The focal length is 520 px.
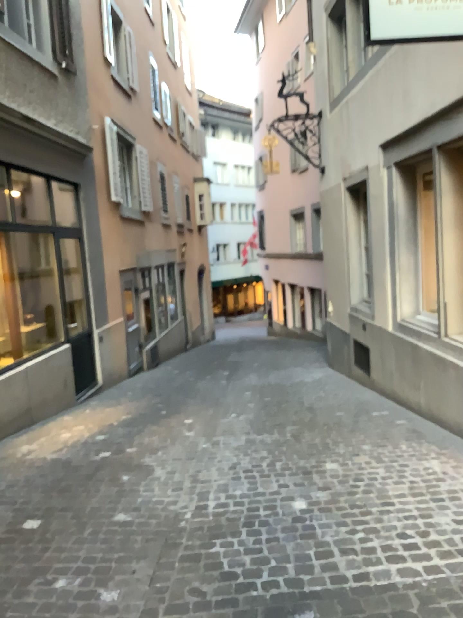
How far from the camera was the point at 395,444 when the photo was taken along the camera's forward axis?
13.5 feet

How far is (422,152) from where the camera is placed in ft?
15.2

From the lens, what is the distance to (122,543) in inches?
112

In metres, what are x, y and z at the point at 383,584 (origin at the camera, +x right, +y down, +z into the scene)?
(0.66, 1.21, 2.23)

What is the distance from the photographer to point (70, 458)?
4.46m

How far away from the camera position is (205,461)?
4168mm

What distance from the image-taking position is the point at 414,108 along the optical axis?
4.55 metres

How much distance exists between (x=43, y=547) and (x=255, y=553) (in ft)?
3.82

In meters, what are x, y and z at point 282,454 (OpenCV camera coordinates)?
(0.42, 1.22, 4.18)

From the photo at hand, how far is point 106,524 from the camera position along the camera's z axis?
10.2 ft

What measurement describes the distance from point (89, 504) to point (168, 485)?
0.56 m

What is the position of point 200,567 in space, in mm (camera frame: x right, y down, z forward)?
(-148, 1290, 2529)

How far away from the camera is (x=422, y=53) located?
4445 mm

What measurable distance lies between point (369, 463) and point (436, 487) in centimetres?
58

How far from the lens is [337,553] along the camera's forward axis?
2549 mm
